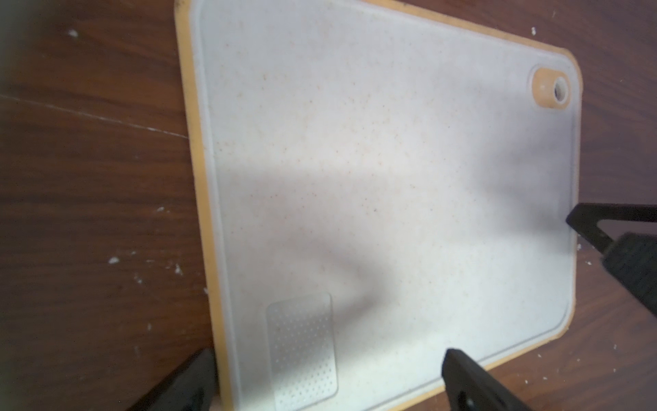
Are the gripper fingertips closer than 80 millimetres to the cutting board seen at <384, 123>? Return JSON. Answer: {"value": false}
